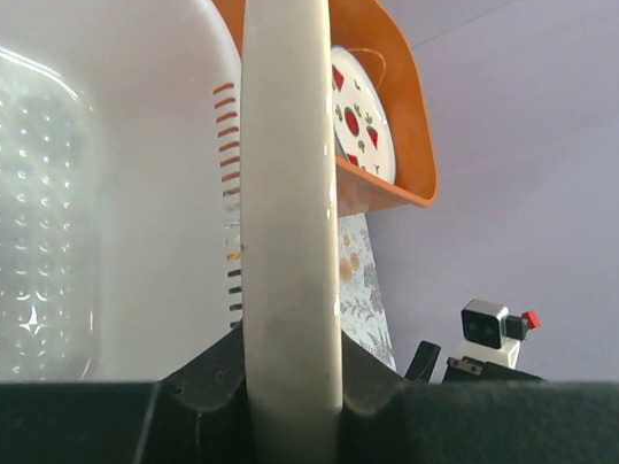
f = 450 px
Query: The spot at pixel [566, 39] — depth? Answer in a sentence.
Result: The distance between the lens and the spot at pixel [566, 39] is 69.1 cm.
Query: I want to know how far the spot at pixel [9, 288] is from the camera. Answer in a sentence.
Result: The range from the camera to the spot at pixel [9, 288] is 30.9 cm.
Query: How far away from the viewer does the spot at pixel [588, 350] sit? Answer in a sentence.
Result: The spot at pixel [588, 350] appears at a camera distance of 67.2 cm.
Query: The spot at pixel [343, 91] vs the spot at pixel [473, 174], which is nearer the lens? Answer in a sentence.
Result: Of the spot at pixel [343, 91] and the spot at pixel [473, 174], the one in front from the camera's view is the spot at pixel [343, 91].
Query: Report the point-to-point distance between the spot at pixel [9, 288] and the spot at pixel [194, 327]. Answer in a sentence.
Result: The distance separating the spot at pixel [9, 288] and the spot at pixel [194, 327] is roughly 13.3 cm.
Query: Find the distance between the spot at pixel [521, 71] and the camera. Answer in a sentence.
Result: Measured from the camera, the spot at pixel [521, 71] is 72.3 cm away.
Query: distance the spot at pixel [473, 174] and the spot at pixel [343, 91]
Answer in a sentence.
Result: The real-world distance between the spot at pixel [473, 174] and the spot at pixel [343, 91] is approximately 29.0 cm.
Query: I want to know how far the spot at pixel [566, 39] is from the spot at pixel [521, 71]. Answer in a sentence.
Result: Between the spot at pixel [566, 39] and the spot at pixel [521, 71], the distance is 7.0 cm.
